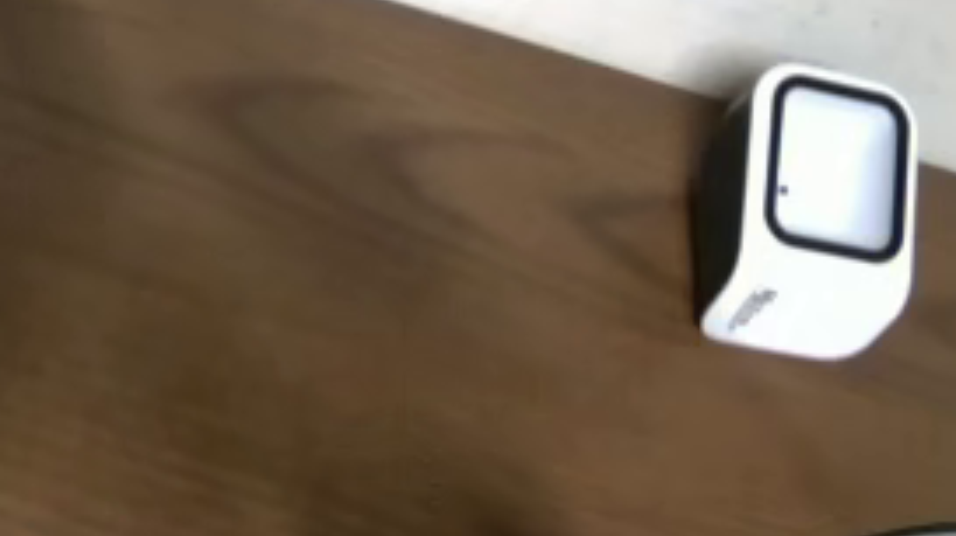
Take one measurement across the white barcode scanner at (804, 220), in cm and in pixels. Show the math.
Real span: about 14.0 cm
Endpoints: (799, 354), (810, 67)
Span in the image = sqrt((810 - 799)^2 + (354 - 67)^2) = 287 px
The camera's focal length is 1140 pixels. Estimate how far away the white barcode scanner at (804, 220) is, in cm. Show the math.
Depth = focal length * real span / span in the image = 1140 * 14.0 / 287 = 55.6 cm
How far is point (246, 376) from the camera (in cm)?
50.8
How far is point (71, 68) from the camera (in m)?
0.570
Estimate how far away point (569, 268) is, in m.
0.573
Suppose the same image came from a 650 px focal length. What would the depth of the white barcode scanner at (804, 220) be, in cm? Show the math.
Depth = focal length * real span / span in the image = 650 * 14.0 / 287 = 31.7 cm
